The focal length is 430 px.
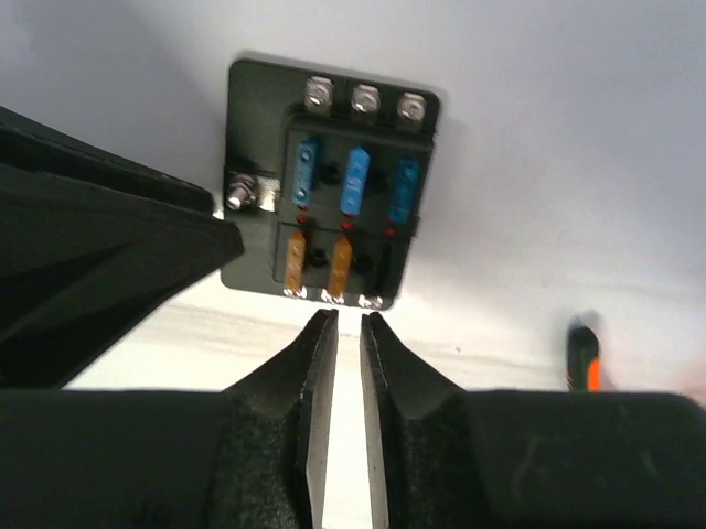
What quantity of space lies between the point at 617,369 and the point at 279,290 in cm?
15.6

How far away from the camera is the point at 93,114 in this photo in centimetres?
14.9

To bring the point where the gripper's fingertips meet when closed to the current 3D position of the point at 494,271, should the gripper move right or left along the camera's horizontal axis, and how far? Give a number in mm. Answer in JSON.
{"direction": "right", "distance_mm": 61}

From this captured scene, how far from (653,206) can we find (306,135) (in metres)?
0.13

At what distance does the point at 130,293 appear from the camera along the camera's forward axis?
12.5cm

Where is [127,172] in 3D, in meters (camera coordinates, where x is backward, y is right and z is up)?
(-0.133, -0.071, 0.029)

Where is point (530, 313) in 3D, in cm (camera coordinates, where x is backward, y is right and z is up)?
(-18.3, 7.4, -2.0)

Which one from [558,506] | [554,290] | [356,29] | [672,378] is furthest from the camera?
[672,378]

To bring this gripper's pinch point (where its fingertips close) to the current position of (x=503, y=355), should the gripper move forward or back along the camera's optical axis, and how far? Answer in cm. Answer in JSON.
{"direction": "forward", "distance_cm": 4.5}

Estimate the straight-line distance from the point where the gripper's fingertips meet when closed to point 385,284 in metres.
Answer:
0.02

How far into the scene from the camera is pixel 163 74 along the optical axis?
0.467ft

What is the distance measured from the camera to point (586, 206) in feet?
0.53

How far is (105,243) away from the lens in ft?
0.36

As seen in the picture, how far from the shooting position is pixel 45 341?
116 mm

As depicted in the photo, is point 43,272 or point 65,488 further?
point 43,272

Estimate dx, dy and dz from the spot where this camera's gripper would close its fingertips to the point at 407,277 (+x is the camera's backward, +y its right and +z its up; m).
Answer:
(-0.027, 0.026, 0.014)

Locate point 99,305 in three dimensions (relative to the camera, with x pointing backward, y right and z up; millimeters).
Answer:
(-121, -72, -11)

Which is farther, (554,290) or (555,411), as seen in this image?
(554,290)

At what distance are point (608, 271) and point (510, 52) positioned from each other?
3.73 inches

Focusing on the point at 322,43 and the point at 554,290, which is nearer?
the point at 322,43

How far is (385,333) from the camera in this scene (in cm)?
11.5

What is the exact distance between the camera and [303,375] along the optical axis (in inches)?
3.44

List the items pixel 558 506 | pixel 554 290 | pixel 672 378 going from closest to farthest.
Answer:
pixel 558 506, pixel 554 290, pixel 672 378

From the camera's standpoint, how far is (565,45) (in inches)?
5.36

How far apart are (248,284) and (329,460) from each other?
0.369 ft

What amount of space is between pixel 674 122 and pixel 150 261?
0.577ft

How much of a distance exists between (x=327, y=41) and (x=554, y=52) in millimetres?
73
